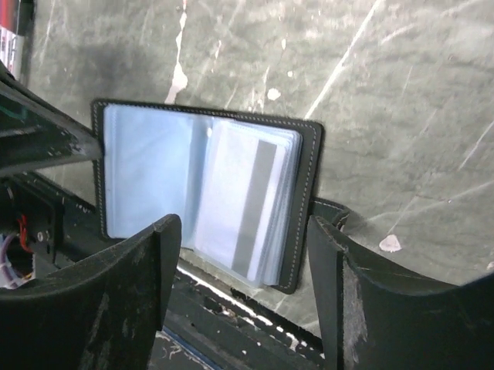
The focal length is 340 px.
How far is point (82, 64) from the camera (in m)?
0.303
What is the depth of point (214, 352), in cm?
25.0
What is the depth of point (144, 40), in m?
0.255
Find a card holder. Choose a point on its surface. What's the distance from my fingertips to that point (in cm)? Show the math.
Where the fingertips would meet: pixel (243, 225), depth ≈ 14.9 cm
Card holder: pixel (217, 167), depth ≈ 21.7 cm
Ahead = object depth − fingertip depth = 21.7 − 14.9 = 6.8 cm
Right of the fingertips ≈ -1.9 cm
Down from the fingertips ≈ -2.9 cm
Total distance = √(ahead² + right² + down²) = √(6.8² + (-1.9)² + (-2.9)²) = 7.6 cm
